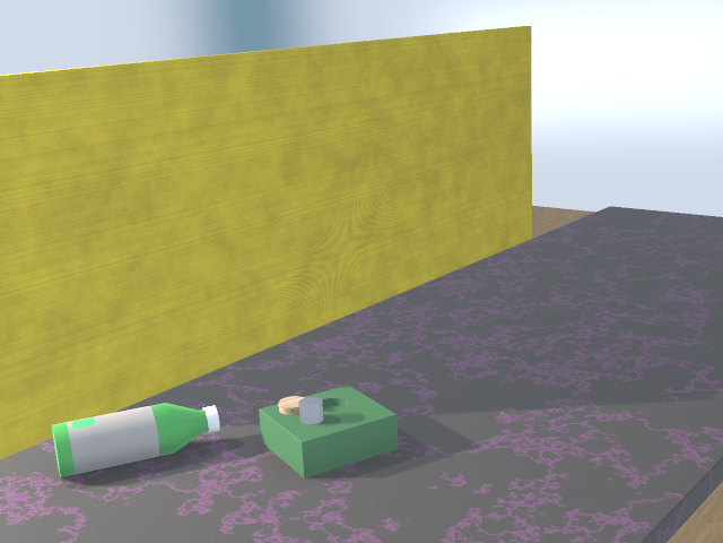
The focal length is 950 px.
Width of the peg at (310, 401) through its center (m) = 0.026
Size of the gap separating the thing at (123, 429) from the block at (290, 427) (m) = 0.046
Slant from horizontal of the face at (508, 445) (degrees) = 0
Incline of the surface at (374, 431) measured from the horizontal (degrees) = 90
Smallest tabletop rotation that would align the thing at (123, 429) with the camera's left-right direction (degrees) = 22
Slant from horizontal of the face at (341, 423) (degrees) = 1
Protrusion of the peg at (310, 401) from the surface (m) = 0.022
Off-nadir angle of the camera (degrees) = 75
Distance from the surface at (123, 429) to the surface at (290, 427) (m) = 0.183
